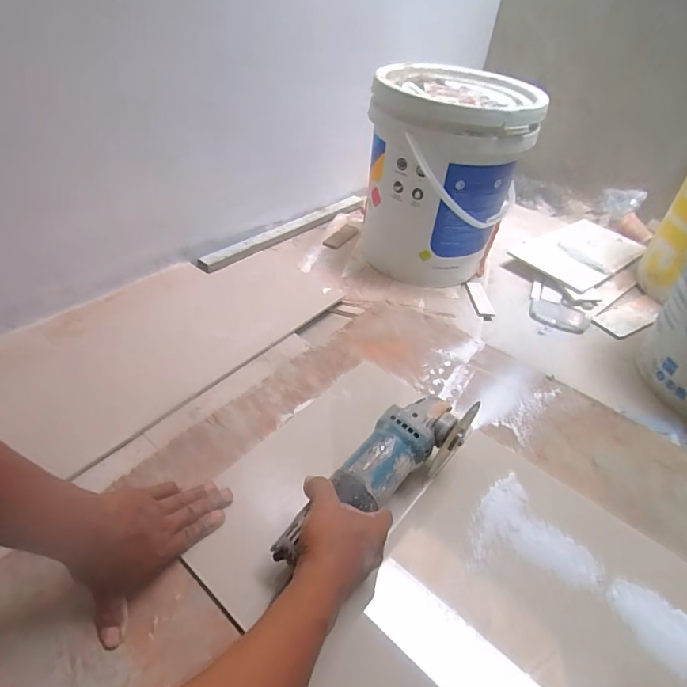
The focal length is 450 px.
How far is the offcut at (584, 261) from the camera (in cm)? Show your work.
Endpoints: (508, 253), (644, 248)
True size ≈ 32.4 cm
Apparent size = sqrt((644 - 508)^2 + (253 - 248)^2) = 136 px
Distance = focal length * true size / apparent size = 450 * 32.4 / 136 = 107.2 cm
